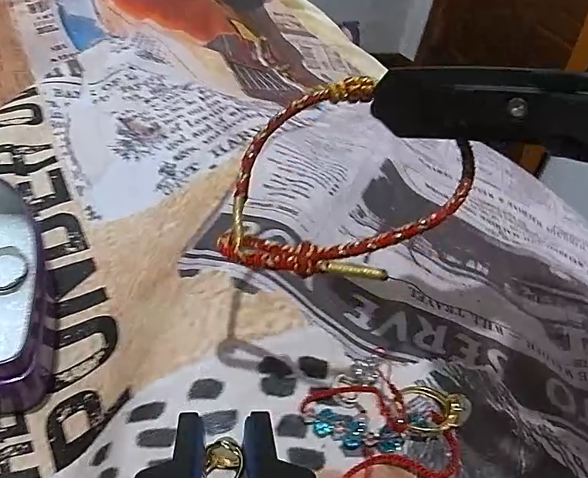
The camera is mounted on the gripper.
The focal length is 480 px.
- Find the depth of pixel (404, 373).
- About 0.153 m
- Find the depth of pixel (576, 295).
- About 0.217 m
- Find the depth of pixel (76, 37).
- About 0.527 m
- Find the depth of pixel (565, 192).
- About 1.154 m
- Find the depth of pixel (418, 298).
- About 0.185 m
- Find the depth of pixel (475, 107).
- About 0.101 m
